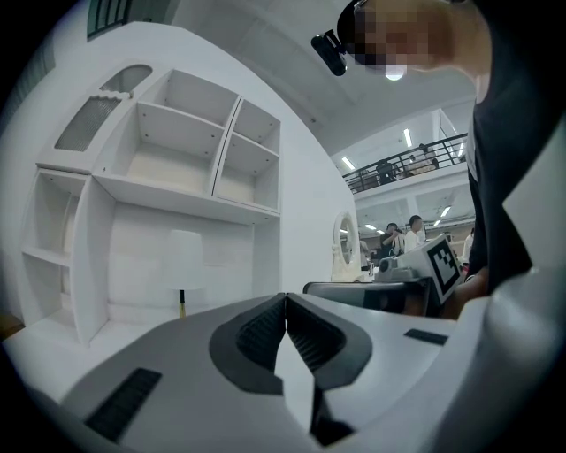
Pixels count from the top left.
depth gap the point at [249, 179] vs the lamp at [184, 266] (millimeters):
441
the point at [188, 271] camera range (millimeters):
332
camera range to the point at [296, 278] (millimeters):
897
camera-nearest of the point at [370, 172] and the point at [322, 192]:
point at [322, 192]
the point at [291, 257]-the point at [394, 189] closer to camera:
point at [291, 257]
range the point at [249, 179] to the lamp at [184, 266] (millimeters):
605
